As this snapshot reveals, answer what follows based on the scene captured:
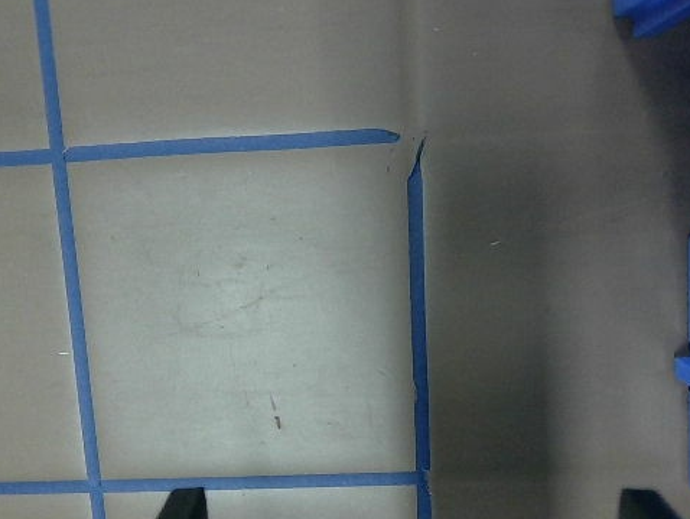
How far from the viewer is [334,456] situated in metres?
0.52

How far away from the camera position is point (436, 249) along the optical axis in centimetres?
49.6

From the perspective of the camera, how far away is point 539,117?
0.48m

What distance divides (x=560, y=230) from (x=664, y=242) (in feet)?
0.25

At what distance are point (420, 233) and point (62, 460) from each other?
337mm

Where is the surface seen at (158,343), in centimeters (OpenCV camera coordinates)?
(-14.5, 6.5, 51.6)

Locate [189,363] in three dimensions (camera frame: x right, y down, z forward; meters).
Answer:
(-0.121, 0.081, 0.516)

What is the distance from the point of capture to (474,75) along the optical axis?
1.584 ft

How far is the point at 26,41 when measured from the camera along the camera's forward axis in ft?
1.64

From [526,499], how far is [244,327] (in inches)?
10.04

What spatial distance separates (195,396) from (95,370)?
8.1 cm

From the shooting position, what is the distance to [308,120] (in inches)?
19.41

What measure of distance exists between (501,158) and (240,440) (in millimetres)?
292

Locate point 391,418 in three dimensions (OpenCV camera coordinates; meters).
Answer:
(0.036, 0.123, 0.510)

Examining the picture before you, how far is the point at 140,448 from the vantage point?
20.69 inches

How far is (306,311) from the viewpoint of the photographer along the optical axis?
19.94 inches

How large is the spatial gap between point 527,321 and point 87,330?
1.109ft

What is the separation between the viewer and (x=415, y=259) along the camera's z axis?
1.632 ft
